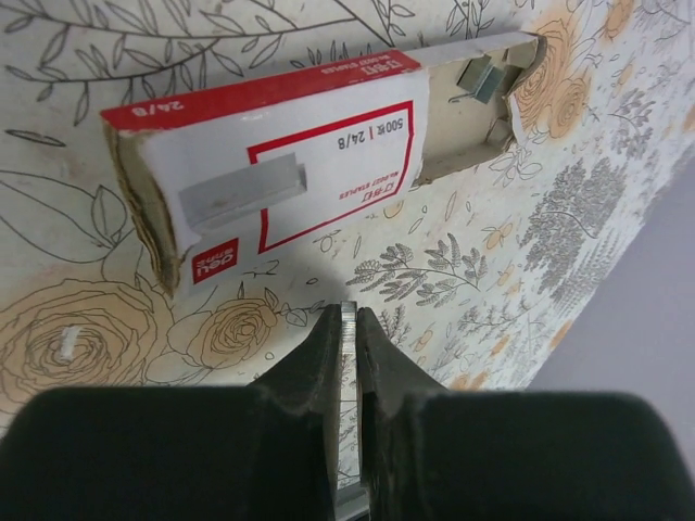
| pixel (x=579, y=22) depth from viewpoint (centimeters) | 15.8 |
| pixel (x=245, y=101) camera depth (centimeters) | 7.6 |
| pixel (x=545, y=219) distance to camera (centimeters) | 24.5 |
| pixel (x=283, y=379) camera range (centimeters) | 8.4 |
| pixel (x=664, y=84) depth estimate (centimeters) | 25.7 |
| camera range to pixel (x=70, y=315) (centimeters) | 8.9 |
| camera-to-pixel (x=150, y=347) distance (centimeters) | 10.8 |
